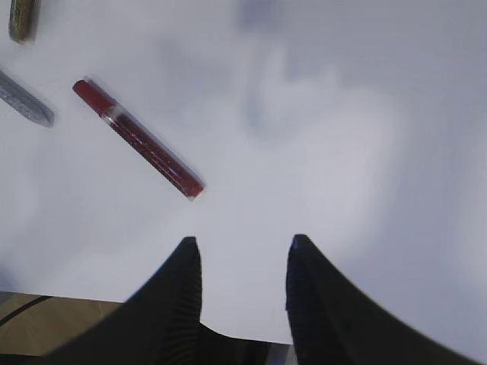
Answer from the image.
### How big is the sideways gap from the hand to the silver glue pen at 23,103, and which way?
It comes to 7.1 in left.

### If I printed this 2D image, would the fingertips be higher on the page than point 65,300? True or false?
True.

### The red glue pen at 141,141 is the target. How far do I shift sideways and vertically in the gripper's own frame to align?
The gripper should go 3.0 in left and 1.1 in down.

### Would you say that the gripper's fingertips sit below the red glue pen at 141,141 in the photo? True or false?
True.

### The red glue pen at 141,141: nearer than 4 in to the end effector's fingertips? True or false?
false

